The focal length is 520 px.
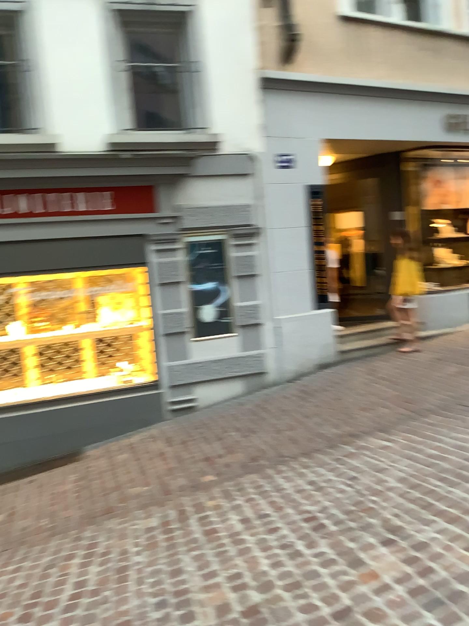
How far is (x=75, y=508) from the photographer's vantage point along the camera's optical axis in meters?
3.86

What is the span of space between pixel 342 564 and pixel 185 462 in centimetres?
192

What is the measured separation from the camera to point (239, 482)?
3.72 meters

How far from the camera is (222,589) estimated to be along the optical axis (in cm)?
251

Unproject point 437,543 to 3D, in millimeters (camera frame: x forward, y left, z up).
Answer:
(2535, -993, -1152)

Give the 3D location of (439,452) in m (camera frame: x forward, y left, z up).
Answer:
(3.46, -1.37, -0.97)

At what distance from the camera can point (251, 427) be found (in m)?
4.62

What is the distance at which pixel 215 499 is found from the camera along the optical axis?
3.51 m

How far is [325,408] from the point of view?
4.76 m

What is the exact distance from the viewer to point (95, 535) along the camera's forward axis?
11.1ft

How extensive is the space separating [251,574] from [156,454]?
1.96m

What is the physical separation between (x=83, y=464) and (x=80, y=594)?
1.80 meters

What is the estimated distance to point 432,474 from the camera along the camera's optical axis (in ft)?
10.5

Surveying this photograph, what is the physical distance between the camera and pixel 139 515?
11.6 feet

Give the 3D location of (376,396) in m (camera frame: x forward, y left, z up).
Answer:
(4.92, -1.35, -0.85)
